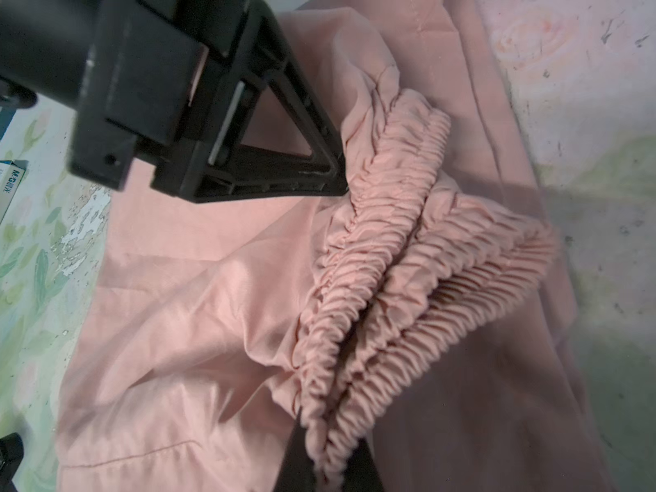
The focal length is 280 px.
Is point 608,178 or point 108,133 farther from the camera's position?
point 608,178

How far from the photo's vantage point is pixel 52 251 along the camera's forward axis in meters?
0.290

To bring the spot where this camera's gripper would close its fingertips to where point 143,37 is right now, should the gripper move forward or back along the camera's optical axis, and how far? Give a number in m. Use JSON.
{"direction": "back", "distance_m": 0.020}

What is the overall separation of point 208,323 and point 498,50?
0.223 meters

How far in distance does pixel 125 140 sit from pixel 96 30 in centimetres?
2.4

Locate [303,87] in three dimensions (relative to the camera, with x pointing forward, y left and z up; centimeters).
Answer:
(10.5, 0.9, 5.5)

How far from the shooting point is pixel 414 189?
0.110 m

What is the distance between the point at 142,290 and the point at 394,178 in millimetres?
192

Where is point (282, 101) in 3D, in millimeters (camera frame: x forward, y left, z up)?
(103, 17, 49)

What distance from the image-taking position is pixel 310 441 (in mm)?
66

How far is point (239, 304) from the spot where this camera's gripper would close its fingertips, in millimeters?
72

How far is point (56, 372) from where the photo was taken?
9.26 inches

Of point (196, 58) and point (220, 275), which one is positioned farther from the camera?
point (220, 275)

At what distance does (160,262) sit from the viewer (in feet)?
0.653

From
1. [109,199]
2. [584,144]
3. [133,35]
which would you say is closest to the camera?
[133,35]

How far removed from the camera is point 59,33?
7.6 centimetres

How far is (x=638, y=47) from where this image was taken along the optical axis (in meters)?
0.140

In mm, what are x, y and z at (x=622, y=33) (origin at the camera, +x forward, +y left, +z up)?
(144, -146, 100)

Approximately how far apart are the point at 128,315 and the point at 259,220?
0.417 ft

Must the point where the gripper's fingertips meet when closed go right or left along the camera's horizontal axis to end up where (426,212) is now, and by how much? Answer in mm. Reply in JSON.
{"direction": "right", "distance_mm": 40}

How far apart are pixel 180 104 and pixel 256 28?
0.108ft

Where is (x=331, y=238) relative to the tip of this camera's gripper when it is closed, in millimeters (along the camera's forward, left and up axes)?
(27, -5, 56)

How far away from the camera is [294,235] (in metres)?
0.151

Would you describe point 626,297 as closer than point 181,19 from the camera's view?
No

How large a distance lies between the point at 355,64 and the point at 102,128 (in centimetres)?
10.8

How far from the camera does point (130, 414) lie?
0.483ft

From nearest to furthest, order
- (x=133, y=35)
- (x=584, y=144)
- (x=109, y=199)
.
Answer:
(x=133, y=35) → (x=584, y=144) → (x=109, y=199)
